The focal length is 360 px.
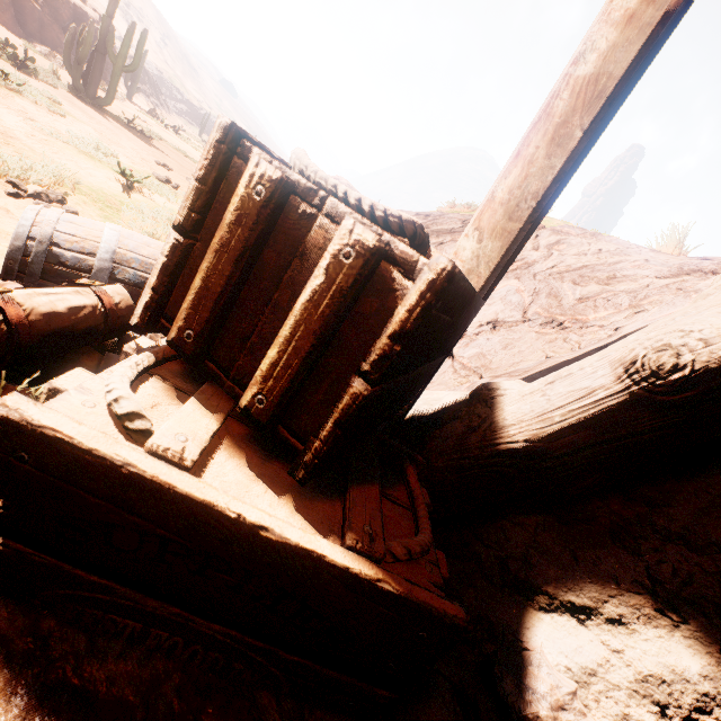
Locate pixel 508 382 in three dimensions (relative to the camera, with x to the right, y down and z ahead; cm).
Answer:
(62, 9, 150)

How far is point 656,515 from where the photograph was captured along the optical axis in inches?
50.6

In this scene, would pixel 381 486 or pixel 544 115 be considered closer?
pixel 381 486

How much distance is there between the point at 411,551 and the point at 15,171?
523 cm

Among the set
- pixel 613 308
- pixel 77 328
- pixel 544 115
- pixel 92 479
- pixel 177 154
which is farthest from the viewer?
pixel 177 154

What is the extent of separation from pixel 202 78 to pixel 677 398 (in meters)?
98.9

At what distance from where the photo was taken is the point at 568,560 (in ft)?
4.40

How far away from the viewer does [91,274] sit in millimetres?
1761

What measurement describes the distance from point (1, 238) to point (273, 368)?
308cm

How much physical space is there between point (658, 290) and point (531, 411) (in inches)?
111

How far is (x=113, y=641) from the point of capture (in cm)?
83

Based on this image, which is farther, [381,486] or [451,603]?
[381,486]

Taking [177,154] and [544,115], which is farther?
[177,154]

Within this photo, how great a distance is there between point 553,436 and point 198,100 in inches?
3222

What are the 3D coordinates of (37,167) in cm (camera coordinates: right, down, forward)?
(-356, -213, 398)

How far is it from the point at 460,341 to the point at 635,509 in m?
1.96

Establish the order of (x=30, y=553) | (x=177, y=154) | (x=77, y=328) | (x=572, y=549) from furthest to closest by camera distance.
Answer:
(x=177, y=154), (x=572, y=549), (x=77, y=328), (x=30, y=553)

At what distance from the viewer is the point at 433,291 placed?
0.69 metres

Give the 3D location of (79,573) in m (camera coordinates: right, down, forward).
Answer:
(-0.60, 0.45, 0.77)

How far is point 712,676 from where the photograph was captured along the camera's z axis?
106 cm

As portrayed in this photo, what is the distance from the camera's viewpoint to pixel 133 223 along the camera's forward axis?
4312mm

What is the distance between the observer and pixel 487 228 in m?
1.66

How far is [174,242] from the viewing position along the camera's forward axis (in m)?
0.92
